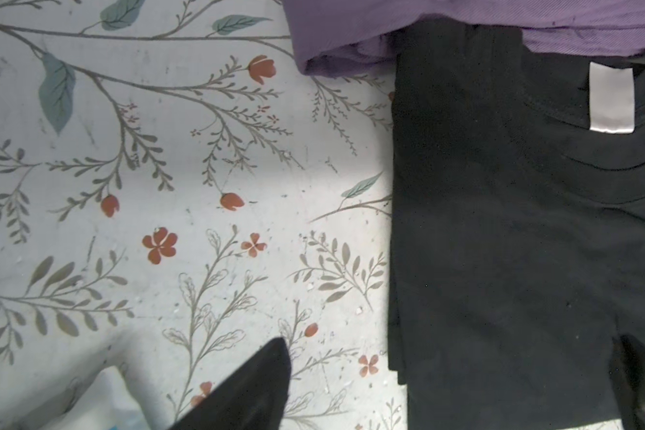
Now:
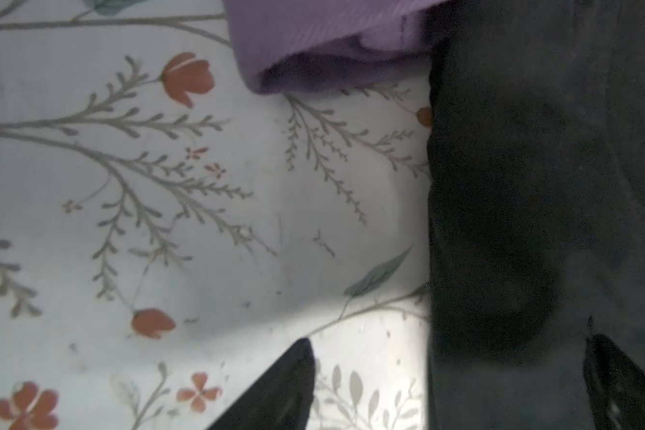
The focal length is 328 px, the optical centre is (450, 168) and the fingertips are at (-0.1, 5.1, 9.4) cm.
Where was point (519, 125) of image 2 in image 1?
[440, 95]
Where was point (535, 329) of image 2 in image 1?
[450, 210]
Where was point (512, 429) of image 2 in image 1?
[437, 270]
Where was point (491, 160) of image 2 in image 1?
[424, 113]
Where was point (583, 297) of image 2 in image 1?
[479, 194]
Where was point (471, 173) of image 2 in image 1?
[412, 120]
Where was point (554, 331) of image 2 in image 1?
[462, 213]
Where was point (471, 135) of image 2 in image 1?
[413, 99]
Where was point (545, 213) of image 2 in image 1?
[455, 144]
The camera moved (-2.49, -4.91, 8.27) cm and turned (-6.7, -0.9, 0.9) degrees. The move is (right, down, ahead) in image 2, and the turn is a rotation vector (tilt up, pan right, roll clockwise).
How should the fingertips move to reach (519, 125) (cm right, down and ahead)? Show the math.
Match in image 1: (440, 95)
Lens distortion: small
Corrected for the turn = (440, 95) rotated by (6.7, 0.9, -0.9) degrees = (443, 54)
Shift in x = 443 - 519 = -76 px
Pixels from centre = 443 - 450 = -7 px
Depth = (focal length · move right - pixels from centre · move ahead) / shift = (328 · (-2.49) - (-7) · 8.27) / (-76) = (-816.72 - (-57.89)) / (-76) = -758.83 / (-76) = 10.0 cm
Right of the camera = (x - centre x) · depth / focal length = (519 - 450) · 10.0 / 328 = 2.1 cm
Down from the camera = (y - centre y) · depth / focal length = (125 - 168) · 10.0 / 328 = -1.3 cm
From the fingertips = (right, down, depth) - fingertips = (2.1, -1.3, 10.0) - (-0.1, 5.1, 9.4) = (2.2, -6.4, 0.6) cm
Between the fingers? no
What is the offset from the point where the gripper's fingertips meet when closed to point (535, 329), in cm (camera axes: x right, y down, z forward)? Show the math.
Match in image 1: (450, 210)
Lens distortion: small
Corrected for the turn = (450, 210) rotated by (6.7, 0.9, -0.9) degrees = (455, 171)
Shift in y = 171 - 329 = -158 px
Pixels from centre = 171 - 168 = 3 px
Depth = (focal length · move down - pixels from centre · move ahead) / shift = (328 · (-4.91) - 3 · 8.27) / (-158) = (-1610.48 - 24.81) / (-158) = -1635.29 / (-158) = 10.3 cm
Right of the camera ≈ 2.7 cm
Down from the camera ≈ 4.7 cm
From the fingertips = (right, down, depth) - fingertips = (2.7, 4.7, 10.3) - (-0.1, 5.1, 9.4) = (2.8, -0.4, 0.9) cm
Between the fingers? maybe
